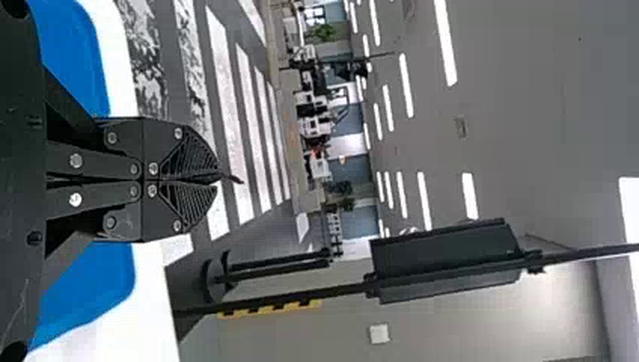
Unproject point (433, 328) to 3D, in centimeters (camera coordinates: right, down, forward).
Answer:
(77.4, 102.0, 222.0)

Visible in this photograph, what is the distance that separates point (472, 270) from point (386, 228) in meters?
9.684

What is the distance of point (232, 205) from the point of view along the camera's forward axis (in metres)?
3.002

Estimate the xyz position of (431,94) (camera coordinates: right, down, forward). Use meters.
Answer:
(1.668, -1.271, 4.867)

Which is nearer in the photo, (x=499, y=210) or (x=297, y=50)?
(x=499, y=210)

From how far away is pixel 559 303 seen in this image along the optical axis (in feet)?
7.128

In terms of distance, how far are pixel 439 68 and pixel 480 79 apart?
3.770ft

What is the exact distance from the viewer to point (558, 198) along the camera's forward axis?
2.428 meters

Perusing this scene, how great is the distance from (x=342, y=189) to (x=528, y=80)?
28.113 feet

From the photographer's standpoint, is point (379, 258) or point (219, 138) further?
point (219, 138)

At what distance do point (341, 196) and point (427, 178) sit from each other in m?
5.366

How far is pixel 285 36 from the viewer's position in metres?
8.085

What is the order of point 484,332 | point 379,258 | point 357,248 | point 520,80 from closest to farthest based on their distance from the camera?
point 379,258 → point 484,332 → point 520,80 → point 357,248

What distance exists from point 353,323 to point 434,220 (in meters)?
3.962

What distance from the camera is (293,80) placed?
22.717ft

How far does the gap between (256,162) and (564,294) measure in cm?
330.3

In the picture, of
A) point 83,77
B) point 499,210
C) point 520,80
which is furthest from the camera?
point 499,210

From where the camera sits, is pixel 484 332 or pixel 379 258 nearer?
pixel 379 258

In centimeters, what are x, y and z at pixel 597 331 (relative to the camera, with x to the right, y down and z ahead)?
(184.7, 101.4, 215.6)

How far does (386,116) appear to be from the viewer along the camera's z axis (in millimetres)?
8588

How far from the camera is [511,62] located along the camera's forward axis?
2.761 m

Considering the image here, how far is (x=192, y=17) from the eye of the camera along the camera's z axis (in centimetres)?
294.1

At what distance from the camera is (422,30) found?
4.854m
